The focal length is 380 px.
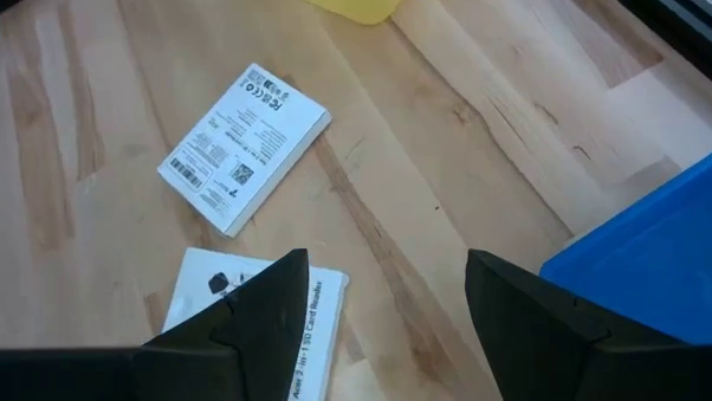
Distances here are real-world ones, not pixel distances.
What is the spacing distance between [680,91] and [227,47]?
0.34m

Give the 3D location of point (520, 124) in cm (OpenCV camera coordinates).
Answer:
(11.1, -5.1, 25.8)

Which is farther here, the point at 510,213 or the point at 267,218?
the point at 267,218

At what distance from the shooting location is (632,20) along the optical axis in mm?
263

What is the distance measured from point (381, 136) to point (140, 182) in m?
0.20

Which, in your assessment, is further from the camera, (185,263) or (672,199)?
(185,263)

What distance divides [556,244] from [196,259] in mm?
232

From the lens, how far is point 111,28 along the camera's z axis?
39.2cm

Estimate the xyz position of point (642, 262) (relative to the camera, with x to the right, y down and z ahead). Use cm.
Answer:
(16.1, 3.5, 21.3)

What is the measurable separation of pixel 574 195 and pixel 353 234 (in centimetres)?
14.1

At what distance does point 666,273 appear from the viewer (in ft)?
0.69

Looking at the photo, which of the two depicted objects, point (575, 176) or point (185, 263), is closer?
point (575, 176)

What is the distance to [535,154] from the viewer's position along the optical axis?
0.25 meters

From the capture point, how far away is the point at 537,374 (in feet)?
0.25

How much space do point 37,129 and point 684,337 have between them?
52.6cm

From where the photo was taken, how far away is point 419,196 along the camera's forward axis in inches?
10.17

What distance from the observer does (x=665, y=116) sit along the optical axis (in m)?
0.24

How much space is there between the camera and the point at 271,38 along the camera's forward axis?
1.103 ft

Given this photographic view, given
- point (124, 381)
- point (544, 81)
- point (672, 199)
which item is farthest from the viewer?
point (544, 81)

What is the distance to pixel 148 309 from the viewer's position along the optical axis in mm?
277

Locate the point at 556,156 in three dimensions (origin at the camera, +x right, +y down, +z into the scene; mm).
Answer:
(129, -28, 246)

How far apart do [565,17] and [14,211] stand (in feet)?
1.57

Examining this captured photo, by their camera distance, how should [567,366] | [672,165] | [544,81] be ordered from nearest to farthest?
[567,366]
[672,165]
[544,81]
